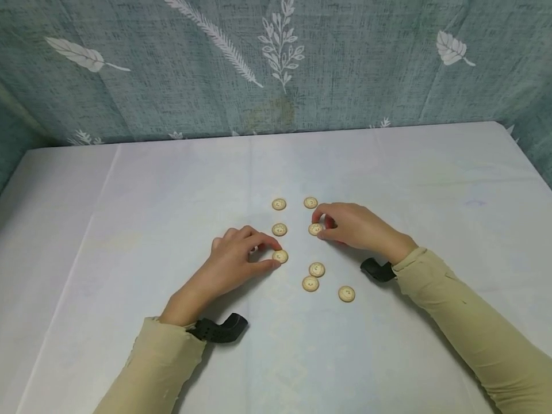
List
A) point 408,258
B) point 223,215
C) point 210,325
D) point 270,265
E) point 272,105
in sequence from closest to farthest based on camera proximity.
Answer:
1. point 408,258
2. point 210,325
3. point 270,265
4. point 223,215
5. point 272,105

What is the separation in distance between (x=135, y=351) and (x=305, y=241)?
264 mm

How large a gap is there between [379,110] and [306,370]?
1.738ft

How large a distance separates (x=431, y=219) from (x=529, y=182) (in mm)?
216

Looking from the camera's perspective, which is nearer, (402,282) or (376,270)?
(402,282)

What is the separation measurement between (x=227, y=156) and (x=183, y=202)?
130 millimetres

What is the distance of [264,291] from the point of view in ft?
1.357

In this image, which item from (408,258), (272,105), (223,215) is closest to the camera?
(408,258)

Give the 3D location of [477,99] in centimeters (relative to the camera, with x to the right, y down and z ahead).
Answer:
(41.8, -24.8, 53.7)

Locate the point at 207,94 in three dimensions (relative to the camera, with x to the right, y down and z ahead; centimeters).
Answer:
(-12.5, -23.3, 53.6)

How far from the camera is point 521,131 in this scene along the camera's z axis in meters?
0.542

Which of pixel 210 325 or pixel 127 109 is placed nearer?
pixel 210 325

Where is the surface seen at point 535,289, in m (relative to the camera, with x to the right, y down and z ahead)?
(0.386, 0.137, 0.375)

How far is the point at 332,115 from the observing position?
1.865 ft

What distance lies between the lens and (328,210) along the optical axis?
0.422 m

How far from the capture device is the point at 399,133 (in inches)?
22.60

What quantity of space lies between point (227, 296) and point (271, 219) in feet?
0.488

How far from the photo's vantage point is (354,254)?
0.430m

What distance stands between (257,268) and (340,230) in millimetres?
133

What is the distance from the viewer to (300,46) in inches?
18.46

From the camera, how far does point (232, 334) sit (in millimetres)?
364

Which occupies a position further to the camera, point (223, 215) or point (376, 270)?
point (223, 215)

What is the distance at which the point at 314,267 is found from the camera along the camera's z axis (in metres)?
0.423
